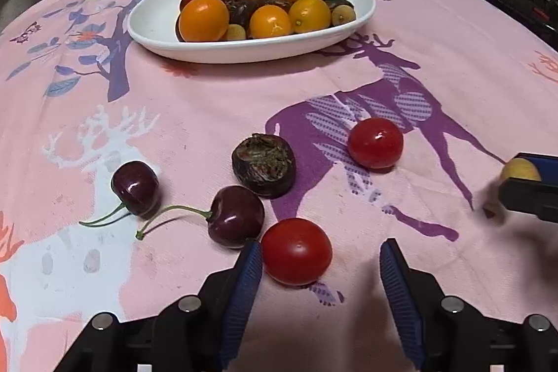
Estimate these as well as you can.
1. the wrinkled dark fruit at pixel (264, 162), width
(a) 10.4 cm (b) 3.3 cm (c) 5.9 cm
b
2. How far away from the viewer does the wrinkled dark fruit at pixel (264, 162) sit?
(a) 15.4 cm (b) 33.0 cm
a
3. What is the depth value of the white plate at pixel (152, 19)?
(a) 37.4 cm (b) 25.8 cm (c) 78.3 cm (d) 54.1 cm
b
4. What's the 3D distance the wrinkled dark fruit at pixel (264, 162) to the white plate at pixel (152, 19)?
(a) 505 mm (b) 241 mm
b
